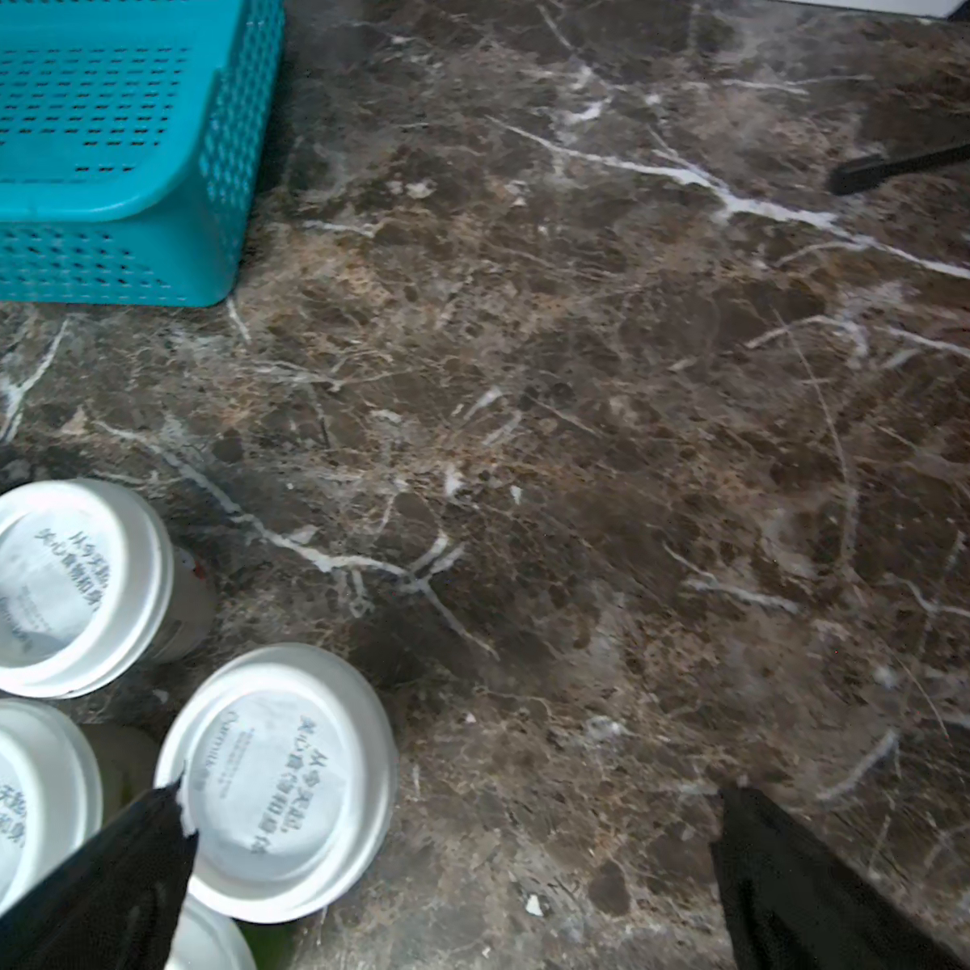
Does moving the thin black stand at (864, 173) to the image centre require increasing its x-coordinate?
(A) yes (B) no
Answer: (B) no
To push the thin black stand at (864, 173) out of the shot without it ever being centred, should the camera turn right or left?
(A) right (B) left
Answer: (B) left
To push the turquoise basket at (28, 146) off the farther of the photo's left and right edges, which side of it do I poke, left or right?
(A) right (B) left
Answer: (B) left
